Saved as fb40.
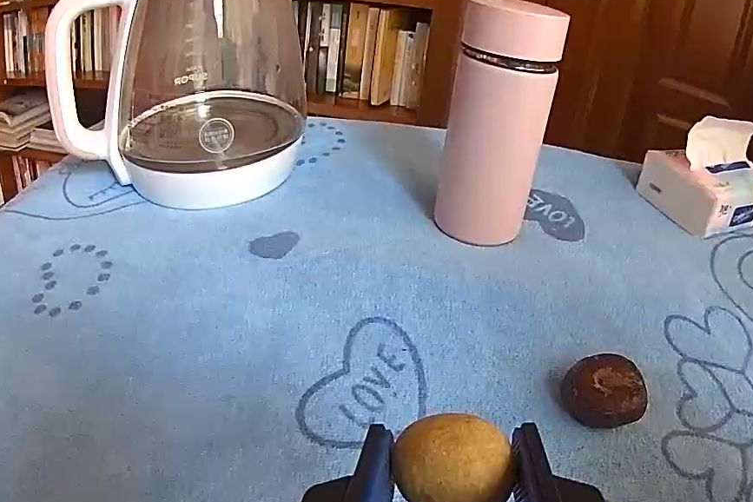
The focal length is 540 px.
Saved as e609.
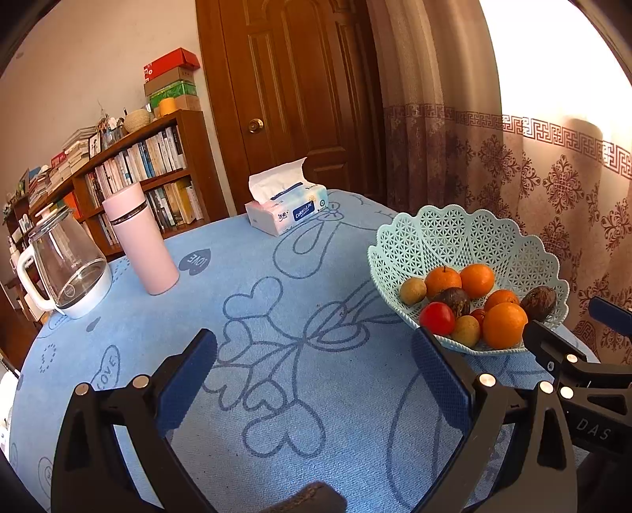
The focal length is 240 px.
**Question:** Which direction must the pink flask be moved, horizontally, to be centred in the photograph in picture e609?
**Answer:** right

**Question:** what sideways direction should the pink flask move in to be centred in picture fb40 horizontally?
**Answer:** left

